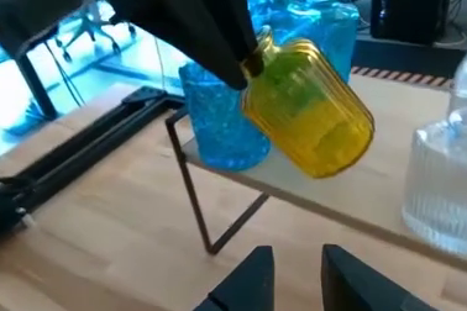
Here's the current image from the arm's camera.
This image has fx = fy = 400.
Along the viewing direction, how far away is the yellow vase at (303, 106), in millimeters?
Around 237 mm.

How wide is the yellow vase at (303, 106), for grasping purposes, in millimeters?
Around 55 mm.

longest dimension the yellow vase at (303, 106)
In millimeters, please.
Around 93 mm.

